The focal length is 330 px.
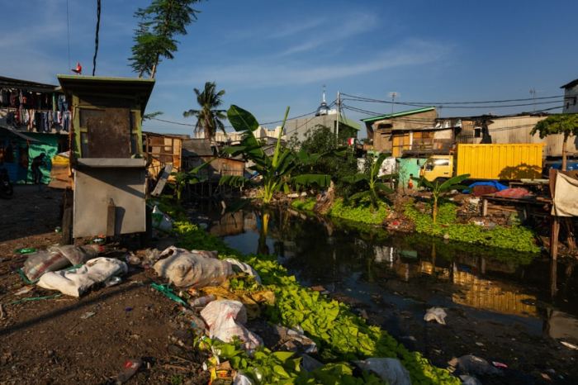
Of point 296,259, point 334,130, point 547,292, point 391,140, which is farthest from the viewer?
point 334,130

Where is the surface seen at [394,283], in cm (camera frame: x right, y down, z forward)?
(269, 233, 851)

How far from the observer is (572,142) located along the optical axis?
21594mm

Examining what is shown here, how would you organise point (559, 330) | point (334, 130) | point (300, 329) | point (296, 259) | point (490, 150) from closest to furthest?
point (300, 329)
point (559, 330)
point (296, 259)
point (490, 150)
point (334, 130)

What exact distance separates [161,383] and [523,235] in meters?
13.8

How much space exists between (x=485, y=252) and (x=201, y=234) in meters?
9.92

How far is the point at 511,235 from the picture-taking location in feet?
41.5

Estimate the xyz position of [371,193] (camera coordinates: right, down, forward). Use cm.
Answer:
(436, 7, 1748)

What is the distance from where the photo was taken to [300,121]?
37656 mm

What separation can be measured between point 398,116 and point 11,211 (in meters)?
26.7

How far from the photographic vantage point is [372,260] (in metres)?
10.8

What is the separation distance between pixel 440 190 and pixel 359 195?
3957mm

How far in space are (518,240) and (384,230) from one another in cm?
546

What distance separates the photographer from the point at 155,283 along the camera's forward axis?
461 cm

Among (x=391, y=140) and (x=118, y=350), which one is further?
(x=391, y=140)

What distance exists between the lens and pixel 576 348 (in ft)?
18.1

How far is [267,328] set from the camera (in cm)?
405

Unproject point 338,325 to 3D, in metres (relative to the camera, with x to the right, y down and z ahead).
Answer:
(0.72, 1.95, 4.89)

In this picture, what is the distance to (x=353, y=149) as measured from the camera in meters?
24.8

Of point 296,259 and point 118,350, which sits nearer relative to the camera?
point 118,350

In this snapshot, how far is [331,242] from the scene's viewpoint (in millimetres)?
13312

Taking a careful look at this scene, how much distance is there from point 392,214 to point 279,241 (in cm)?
712

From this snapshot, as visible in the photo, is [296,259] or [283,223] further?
[283,223]
